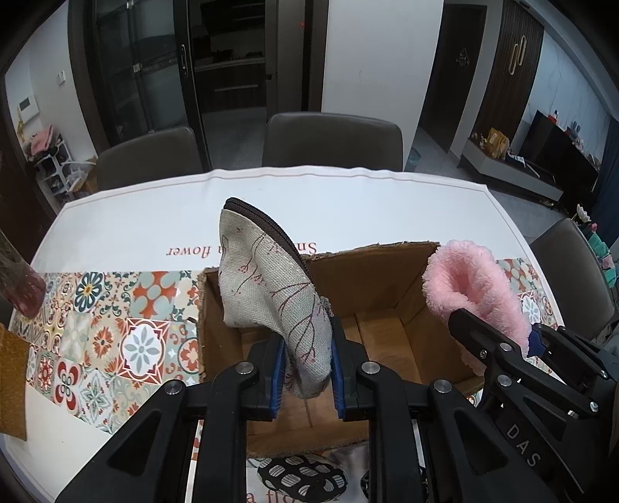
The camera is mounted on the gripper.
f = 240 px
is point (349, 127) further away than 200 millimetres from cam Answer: yes
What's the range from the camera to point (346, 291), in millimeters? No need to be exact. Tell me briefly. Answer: Looks like 259 millimetres.
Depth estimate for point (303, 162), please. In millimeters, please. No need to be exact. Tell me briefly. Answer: It's roughly 577 millimetres from the lens.
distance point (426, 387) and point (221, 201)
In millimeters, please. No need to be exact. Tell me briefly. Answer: Close to 498 millimetres.
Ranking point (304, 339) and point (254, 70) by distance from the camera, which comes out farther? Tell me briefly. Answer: It would be point (254, 70).
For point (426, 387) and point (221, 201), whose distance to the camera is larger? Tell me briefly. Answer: The more distant is point (221, 201).
